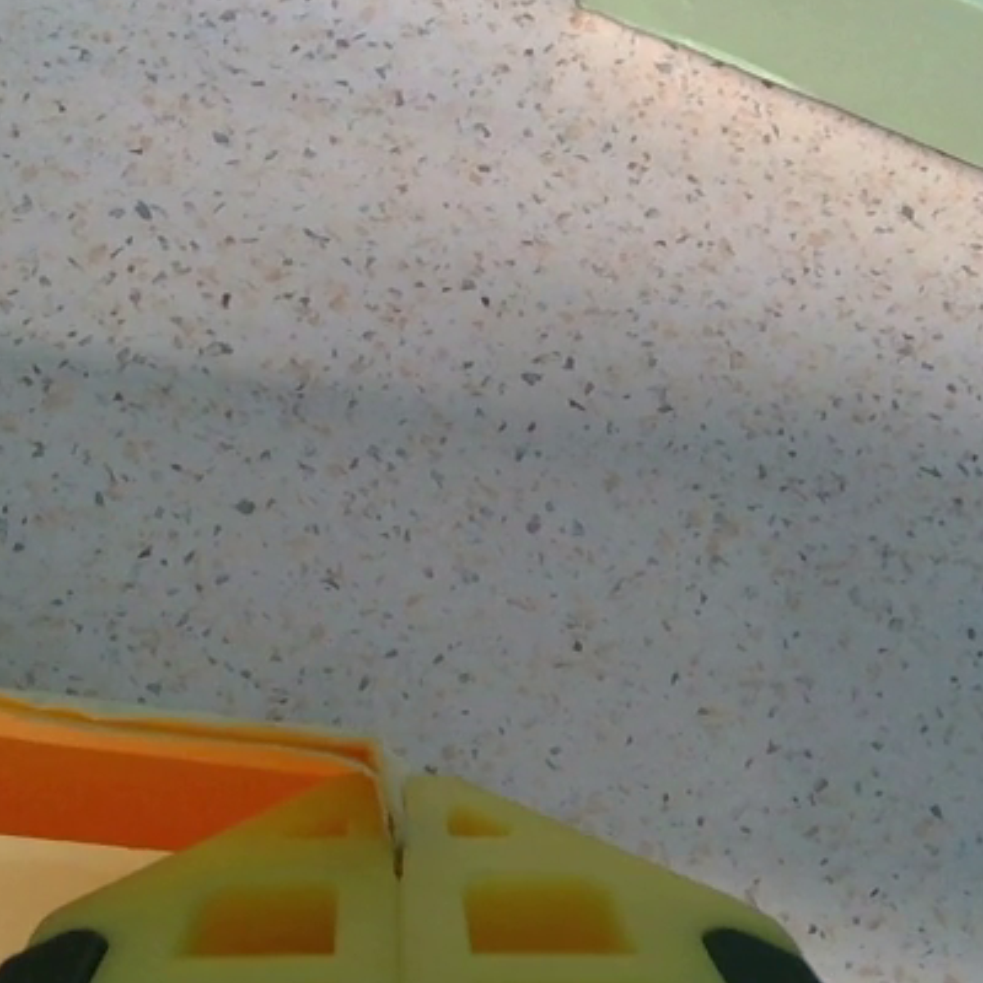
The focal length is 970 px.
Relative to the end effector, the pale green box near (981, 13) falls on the right.
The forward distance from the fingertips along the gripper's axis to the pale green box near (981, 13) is 16.6 cm.
